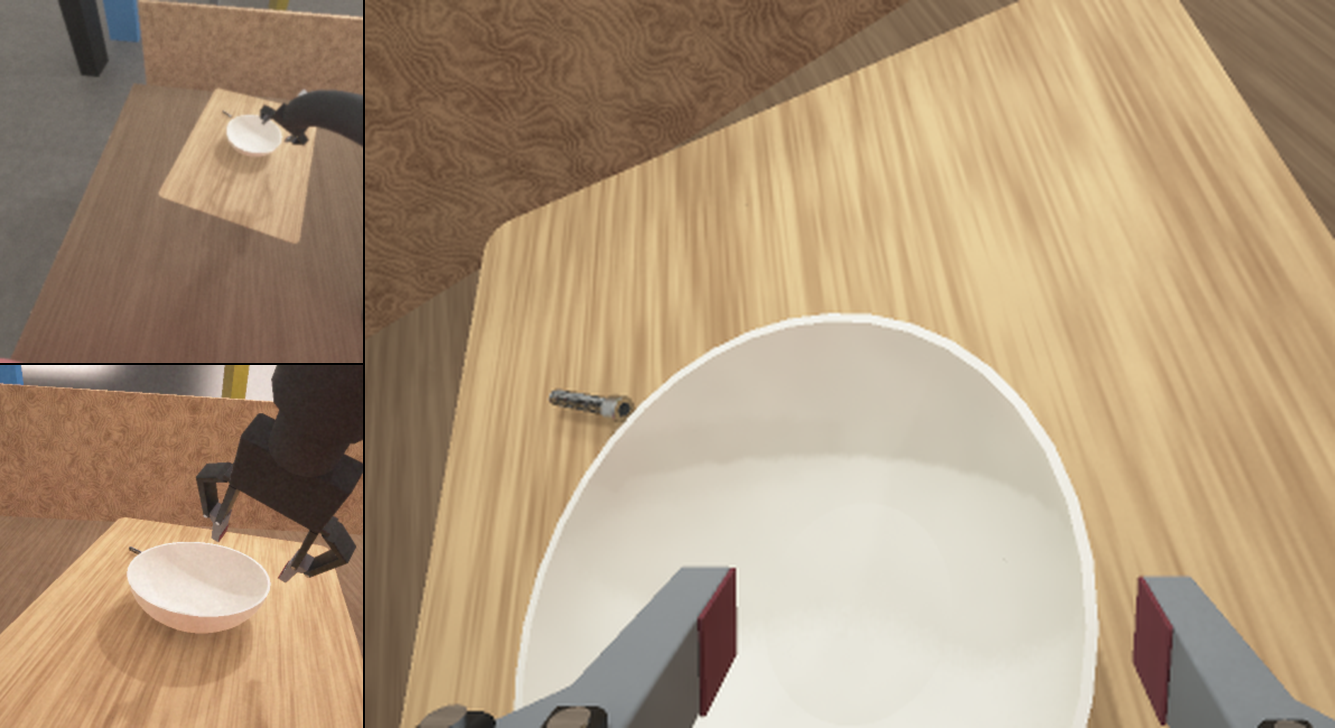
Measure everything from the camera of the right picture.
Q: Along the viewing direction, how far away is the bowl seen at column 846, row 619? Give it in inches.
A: approx. 9.4 in
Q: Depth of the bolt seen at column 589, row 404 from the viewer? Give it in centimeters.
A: approx. 32.8 cm
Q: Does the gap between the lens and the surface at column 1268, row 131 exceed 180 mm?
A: yes
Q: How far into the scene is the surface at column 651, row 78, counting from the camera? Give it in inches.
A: approx. 23.4 in
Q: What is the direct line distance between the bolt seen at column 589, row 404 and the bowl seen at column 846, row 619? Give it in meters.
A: approx. 0.165 m
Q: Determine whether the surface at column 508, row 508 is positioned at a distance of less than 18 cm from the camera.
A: no
